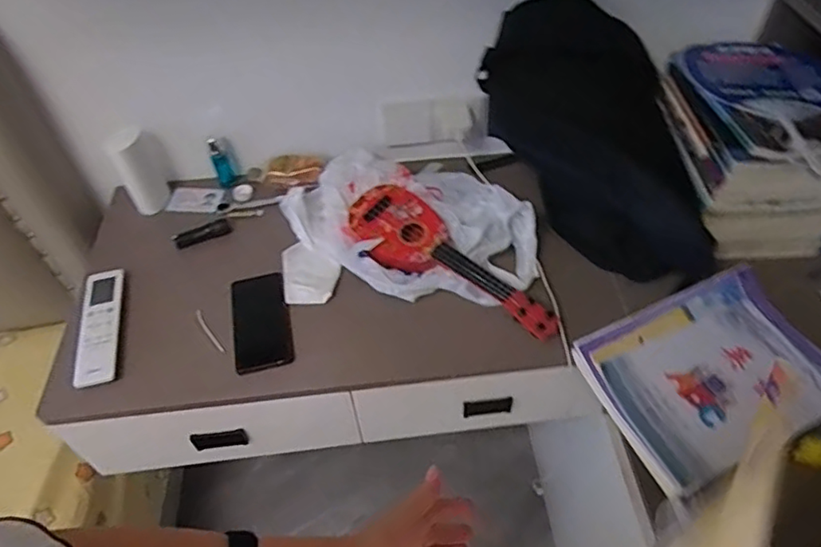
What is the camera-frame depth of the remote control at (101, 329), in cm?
83.0
